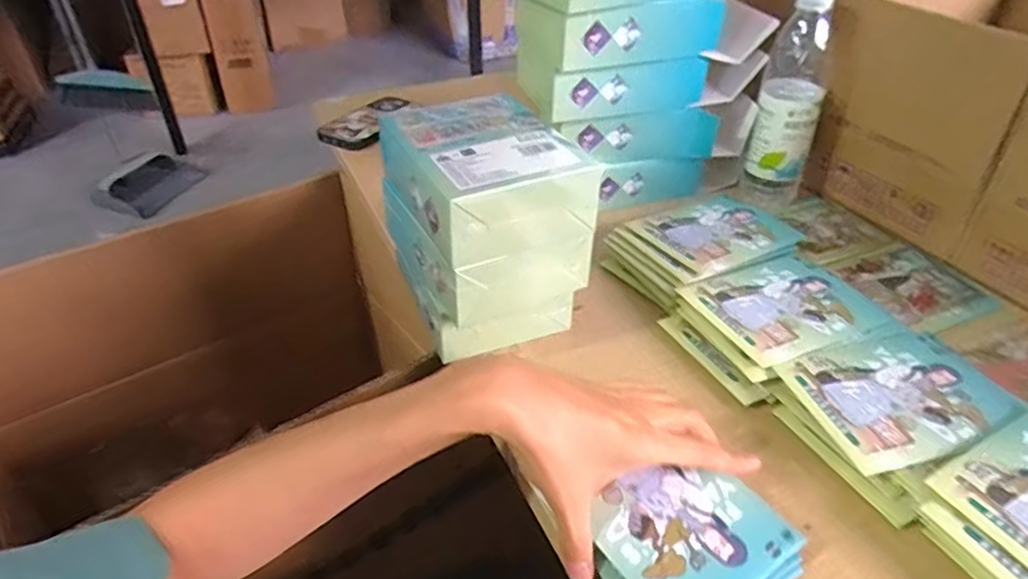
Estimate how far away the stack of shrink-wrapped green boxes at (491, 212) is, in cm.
52.8
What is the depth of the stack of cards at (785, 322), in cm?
55.4
